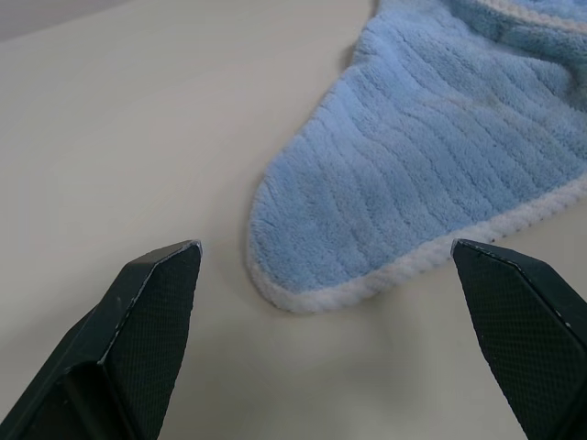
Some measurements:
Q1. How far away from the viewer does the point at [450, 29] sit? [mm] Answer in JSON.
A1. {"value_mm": 225}

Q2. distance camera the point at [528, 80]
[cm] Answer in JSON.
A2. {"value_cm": 17.9}

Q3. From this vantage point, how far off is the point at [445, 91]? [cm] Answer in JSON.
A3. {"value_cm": 19.1}

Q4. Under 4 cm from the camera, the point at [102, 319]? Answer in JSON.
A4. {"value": false}

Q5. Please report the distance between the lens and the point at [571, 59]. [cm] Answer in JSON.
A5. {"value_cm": 17.4}

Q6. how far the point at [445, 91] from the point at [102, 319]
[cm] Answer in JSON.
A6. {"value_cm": 19.3}

